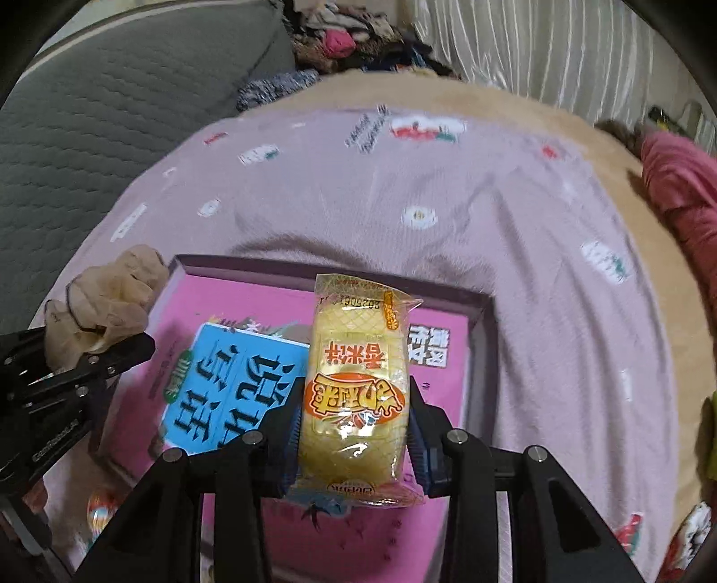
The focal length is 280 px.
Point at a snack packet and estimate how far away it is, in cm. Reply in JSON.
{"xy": [354, 419], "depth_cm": 9.1}
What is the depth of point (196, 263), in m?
0.247
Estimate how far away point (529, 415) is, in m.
0.159
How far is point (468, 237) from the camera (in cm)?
24.2
